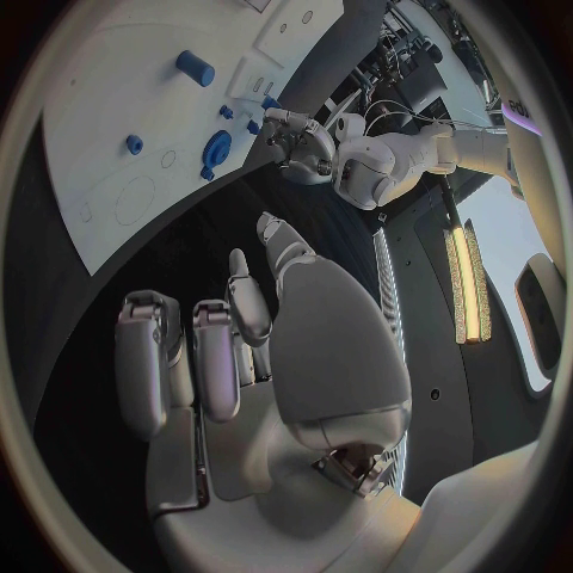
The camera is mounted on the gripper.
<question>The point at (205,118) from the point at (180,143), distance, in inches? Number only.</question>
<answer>1.8</answer>
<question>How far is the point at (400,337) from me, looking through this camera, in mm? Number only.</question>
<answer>1249</answer>
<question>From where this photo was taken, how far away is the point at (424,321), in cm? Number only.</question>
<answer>111.6</answer>
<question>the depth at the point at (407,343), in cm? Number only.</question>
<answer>116.0</answer>
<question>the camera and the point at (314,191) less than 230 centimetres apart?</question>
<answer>yes</answer>
